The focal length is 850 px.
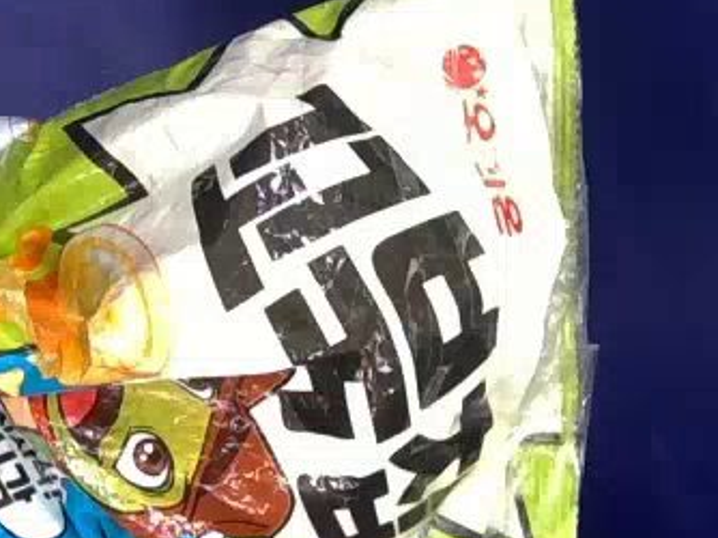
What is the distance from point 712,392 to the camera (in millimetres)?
266

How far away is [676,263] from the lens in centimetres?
26.8

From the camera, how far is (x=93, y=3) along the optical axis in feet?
0.90

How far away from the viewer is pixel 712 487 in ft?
0.90

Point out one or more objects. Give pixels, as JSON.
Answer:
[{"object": "green-and-white plastic snack bag", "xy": [379, 237]}]

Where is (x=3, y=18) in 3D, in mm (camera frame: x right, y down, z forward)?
(-115, -81, 265)

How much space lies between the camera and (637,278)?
285 millimetres

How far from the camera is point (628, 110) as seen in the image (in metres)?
0.27

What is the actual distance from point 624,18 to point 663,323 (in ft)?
0.31

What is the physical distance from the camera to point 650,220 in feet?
0.90

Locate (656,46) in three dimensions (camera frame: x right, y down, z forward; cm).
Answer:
(8.3, -6.3, 25.7)

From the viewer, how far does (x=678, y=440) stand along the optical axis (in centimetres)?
28.4
